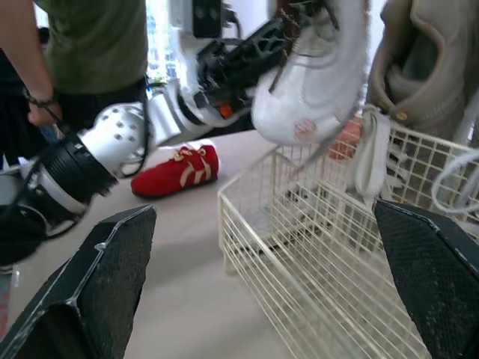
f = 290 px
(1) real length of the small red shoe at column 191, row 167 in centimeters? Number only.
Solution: 14.9
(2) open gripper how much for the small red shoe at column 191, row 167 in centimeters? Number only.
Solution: 5.5
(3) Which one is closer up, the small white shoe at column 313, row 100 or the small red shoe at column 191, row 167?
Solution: small white shoe
